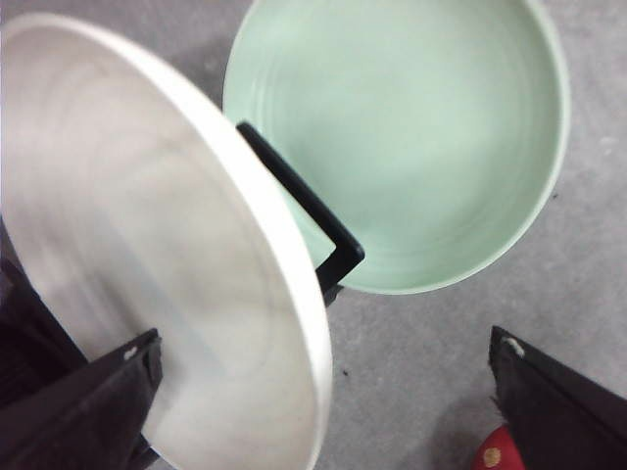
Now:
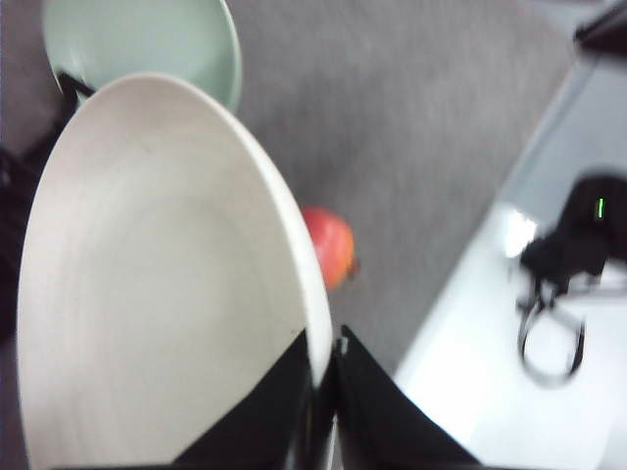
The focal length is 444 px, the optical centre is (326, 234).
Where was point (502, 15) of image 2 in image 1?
out of view
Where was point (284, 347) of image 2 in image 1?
moved
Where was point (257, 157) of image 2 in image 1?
moved
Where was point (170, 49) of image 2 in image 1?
[413, 132]
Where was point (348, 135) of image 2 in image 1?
[575, 279]
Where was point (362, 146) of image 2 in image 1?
[593, 301]
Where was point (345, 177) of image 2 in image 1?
[567, 345]
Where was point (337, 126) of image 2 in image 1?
[562, 263]
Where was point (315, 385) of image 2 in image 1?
on the gripper
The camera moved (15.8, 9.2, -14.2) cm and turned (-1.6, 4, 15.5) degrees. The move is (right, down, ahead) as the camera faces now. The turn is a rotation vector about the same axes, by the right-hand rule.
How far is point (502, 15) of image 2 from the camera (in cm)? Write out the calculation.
Match in image 1: out of view, so can't triangulate
Depth by eye ≈ 68.7 cm
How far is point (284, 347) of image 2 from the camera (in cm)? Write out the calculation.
Match in image 1: it moved, so can't triangulate
Depth by eye ≈ 14.0 cm
